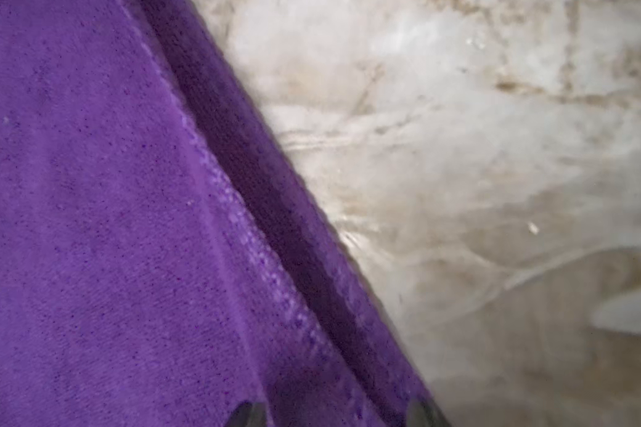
<question>Please estimate the fingertips' distance from the cloth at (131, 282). Measure in inches. Roughly is fine.</question>
<answer>3</answer>
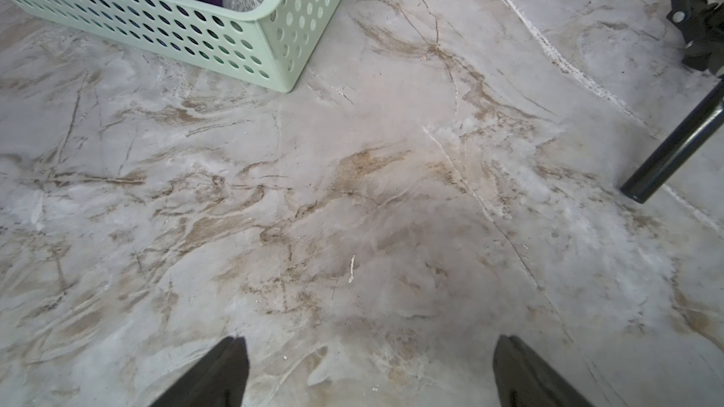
<question>Please estimate the fingertips' distance from the basket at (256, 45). Measure in inches. Roughly is fine.</question>
<answer>8</answer>
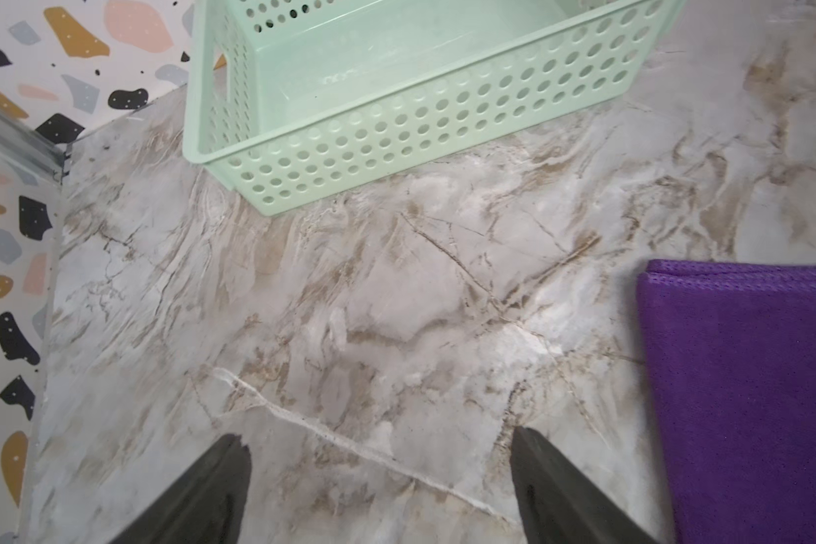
<question>Please estimate the fingertips' distance from the purple dishcloth. Measure in inches. Roughly is fine.</question>
<answer>8</answer>
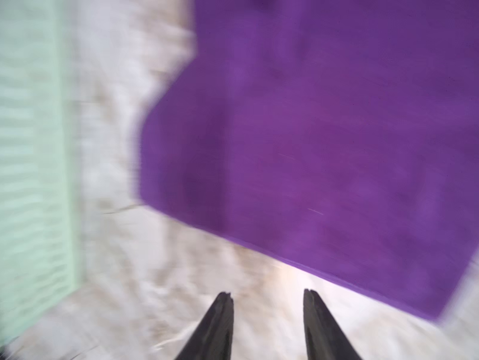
<question>Please estimate the fingertips' distance from the mint green basket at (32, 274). Measure in inches. Roughly is fine.</question>
<answer>10</answer>
